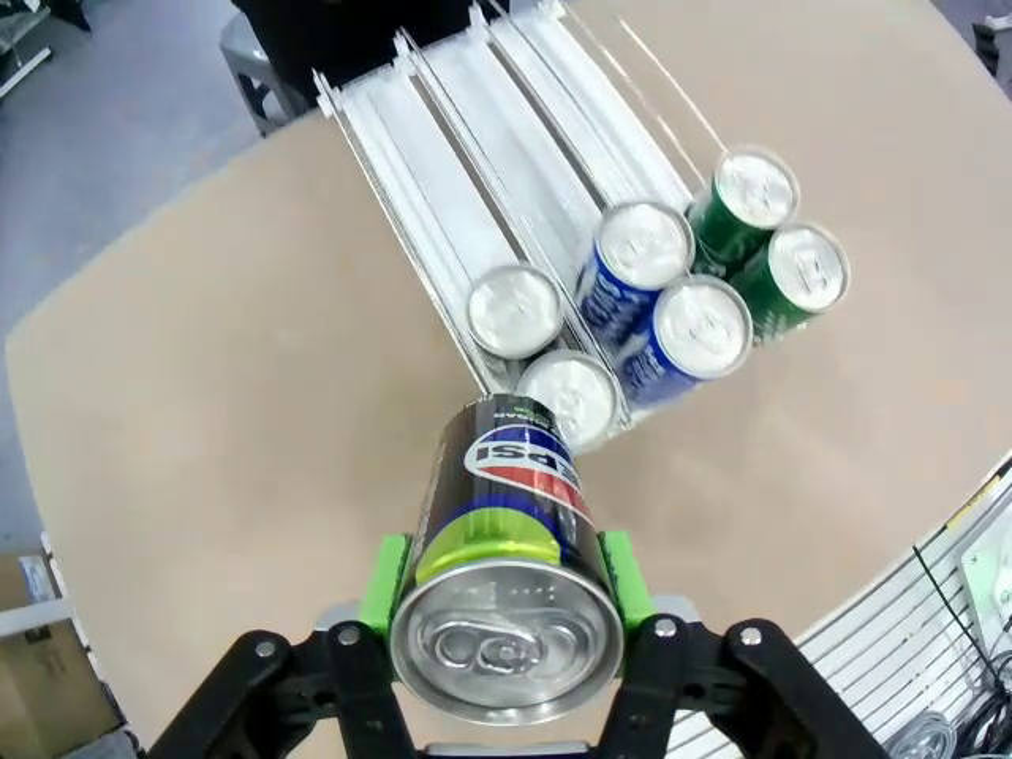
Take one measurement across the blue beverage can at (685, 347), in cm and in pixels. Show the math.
True size ≈ 4.6 cm
Opposite edges: (662, 296), (700, 381)
Apparent size = √((700 − 662)² + (381 − 296)²) = 93 px
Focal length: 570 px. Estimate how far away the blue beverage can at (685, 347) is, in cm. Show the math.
Distance from the camera = focal length × true size / apparent size = 570 × 4.6 / 93 = 28.2 cm
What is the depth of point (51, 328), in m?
0.441
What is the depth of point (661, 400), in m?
0.363
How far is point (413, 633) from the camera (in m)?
0.106
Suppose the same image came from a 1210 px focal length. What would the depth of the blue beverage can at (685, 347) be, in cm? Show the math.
Distance from the camera = focal length × true size / apparent size = 1210 × 4.6 / 93 = 59.8 cm
